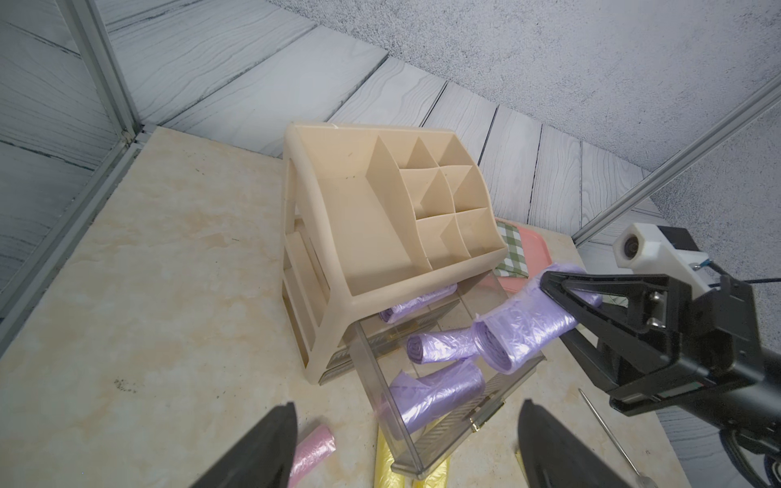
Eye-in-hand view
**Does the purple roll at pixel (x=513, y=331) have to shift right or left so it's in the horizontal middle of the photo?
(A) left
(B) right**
A

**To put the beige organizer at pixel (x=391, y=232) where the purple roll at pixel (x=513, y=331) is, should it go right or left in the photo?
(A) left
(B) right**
B

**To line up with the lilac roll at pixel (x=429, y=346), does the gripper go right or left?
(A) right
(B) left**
A

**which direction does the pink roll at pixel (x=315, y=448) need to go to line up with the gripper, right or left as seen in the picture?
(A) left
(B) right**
B

